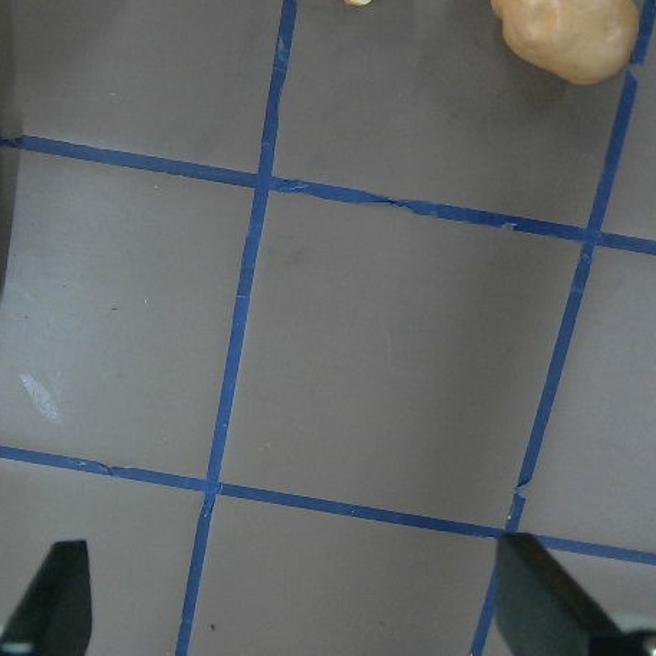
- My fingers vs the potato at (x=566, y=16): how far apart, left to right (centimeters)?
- Right by 18.5cm.
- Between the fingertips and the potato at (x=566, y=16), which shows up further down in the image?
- The fingertips.
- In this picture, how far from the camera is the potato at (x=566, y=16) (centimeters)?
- Approx. 40.1cm.
